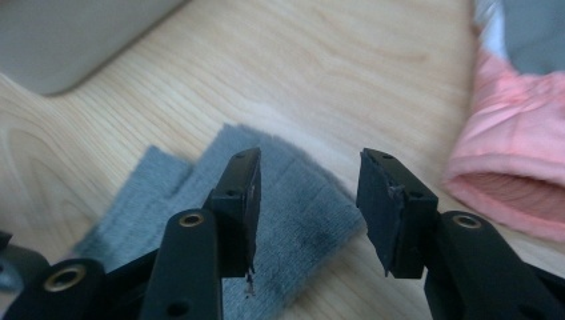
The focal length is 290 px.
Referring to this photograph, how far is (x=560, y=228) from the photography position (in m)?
0.126

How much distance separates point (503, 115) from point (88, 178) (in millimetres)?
233

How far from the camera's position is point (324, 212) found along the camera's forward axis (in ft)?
0.461

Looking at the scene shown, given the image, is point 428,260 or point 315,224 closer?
point 428,260

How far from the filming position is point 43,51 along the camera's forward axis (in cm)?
19.6

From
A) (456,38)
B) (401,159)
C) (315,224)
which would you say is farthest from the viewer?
(456,38)

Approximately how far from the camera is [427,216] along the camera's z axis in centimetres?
7.2

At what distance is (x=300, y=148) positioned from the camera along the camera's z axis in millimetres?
174

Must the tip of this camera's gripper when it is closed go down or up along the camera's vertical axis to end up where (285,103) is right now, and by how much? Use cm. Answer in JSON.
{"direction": "up", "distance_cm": 4.4}

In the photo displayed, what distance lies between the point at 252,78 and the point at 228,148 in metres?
0.066

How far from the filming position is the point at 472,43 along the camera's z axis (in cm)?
19.5

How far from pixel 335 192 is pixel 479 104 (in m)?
0.085

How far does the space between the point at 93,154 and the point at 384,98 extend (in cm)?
19.5

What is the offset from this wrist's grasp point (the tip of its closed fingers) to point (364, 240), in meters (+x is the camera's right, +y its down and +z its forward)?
(0.032, 0.034, 0.033)

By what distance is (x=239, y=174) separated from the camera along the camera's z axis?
8.6 cm

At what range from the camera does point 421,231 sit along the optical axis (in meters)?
0.073

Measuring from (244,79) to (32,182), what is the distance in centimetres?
15.7

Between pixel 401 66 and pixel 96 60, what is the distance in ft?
0.751

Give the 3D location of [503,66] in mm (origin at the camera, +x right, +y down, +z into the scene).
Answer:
(113, -48, 147)

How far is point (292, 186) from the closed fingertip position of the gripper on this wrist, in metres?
0.034

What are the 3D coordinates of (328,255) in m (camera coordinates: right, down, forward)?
(0.021, 0.044, 0.133)

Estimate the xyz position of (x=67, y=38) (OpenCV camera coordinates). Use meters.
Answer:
(-0.151, -0.085, 0.202)

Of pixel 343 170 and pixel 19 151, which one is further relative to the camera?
pixel 19 151

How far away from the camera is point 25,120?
0.716 feet

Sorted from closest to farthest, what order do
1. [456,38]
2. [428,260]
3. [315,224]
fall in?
[428,260]
[315,224]
[456,38]

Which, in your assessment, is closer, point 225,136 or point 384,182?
point 384,182

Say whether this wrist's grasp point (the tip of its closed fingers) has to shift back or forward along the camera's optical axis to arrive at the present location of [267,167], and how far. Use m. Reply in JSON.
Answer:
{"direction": "forward", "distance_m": 0.044}
